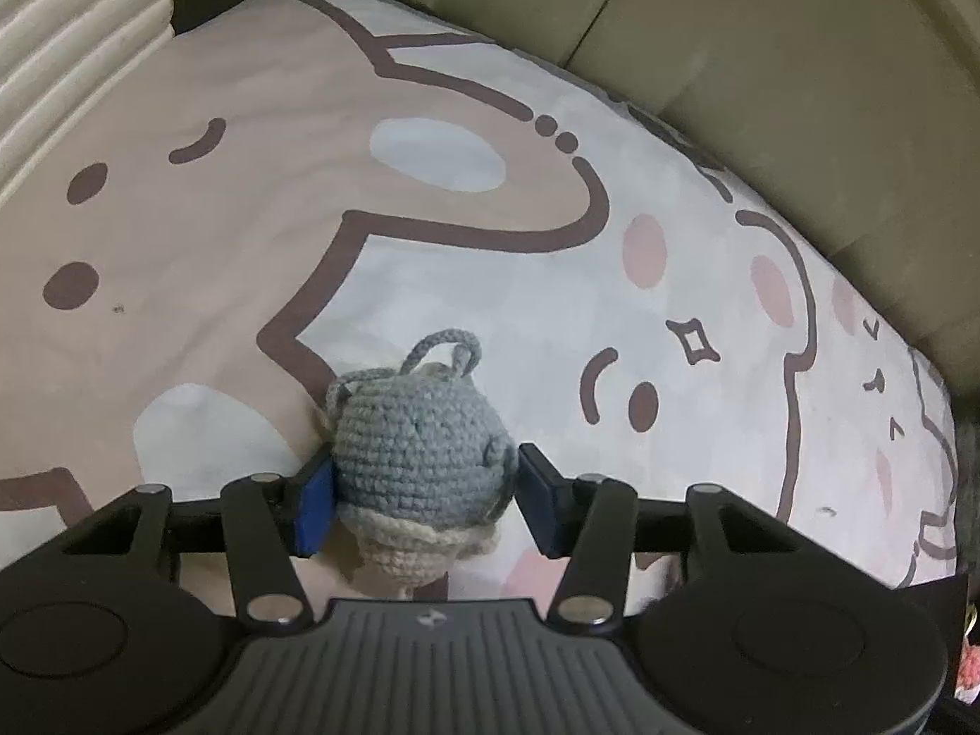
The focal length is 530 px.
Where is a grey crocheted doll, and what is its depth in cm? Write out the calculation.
Position in the image: (425, 459)
Edge pixels: (338, 493), (507, 433)
Size in the image = √((507 − 338)² + (493 − 433)²) = 179 px
Actual size ≈ 4.6 cm
Depth = focal length × actual size ÷ size in the image = 530 × 4.6 ÷ 179 = 13.6 cm
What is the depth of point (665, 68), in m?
0.271
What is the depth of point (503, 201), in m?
0.236
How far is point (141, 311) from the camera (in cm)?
17.0
